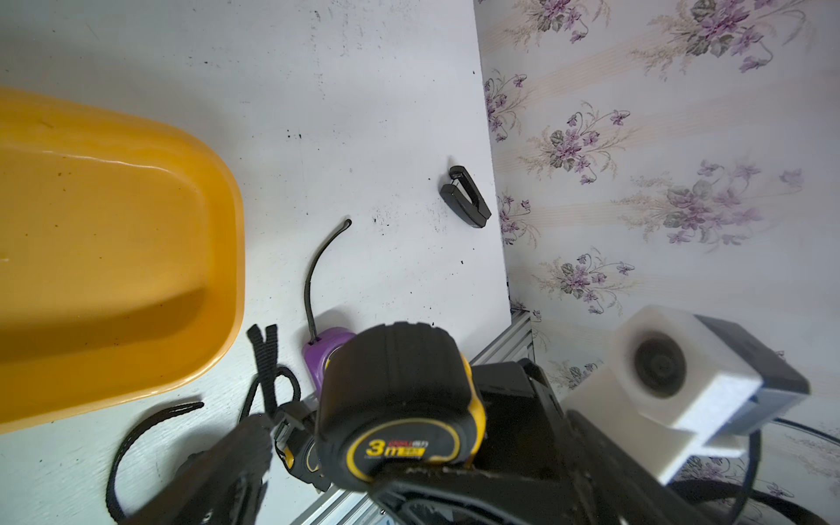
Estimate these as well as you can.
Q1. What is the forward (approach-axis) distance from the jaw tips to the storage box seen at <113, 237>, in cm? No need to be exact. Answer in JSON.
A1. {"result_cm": 14}

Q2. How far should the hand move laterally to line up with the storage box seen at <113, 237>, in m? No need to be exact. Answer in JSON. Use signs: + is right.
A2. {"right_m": -0.22}

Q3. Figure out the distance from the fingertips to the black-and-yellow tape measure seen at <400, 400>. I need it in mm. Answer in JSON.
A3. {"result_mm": 10}

